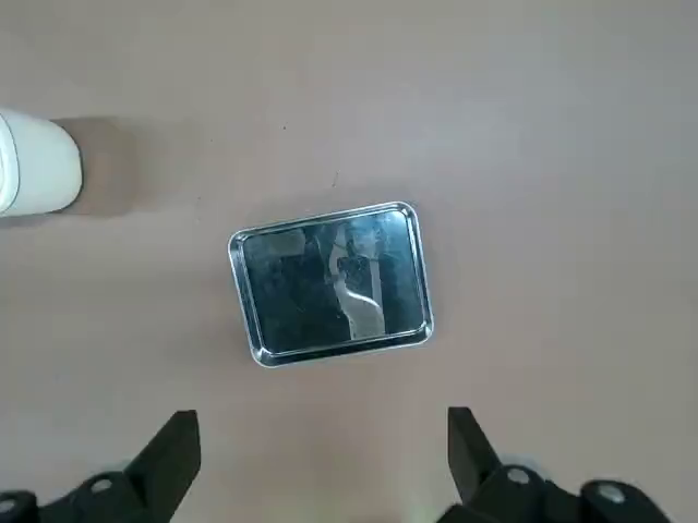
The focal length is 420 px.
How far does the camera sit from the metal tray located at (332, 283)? The metal tray located at (332, 283) has a depth from the camera of 60.2 cm.
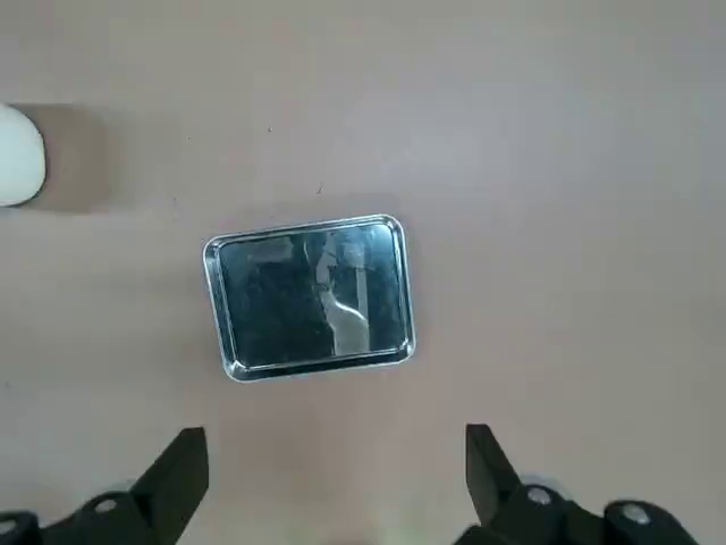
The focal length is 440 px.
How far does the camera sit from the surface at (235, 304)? The surface at (235, 304) has a depth from the camera of 59.6 cm.
